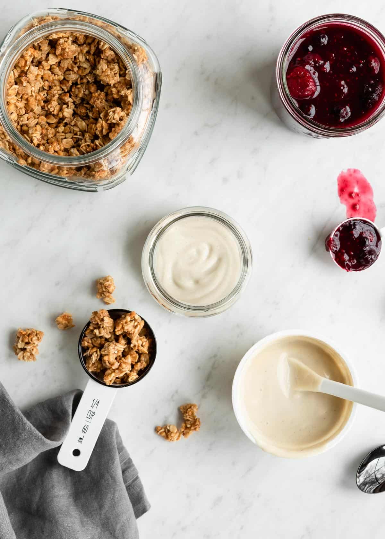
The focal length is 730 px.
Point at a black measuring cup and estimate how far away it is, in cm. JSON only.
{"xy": [95, 407], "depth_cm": 53.6}
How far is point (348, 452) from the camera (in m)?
0.569
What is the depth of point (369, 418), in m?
0.569
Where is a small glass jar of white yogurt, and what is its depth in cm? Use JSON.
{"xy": [197, 261], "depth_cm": 54.7}
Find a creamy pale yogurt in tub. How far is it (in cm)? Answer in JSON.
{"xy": [289, 407], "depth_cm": 54.7}
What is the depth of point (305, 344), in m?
0.547
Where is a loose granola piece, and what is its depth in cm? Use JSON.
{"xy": [185, 425], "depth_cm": 55.6}
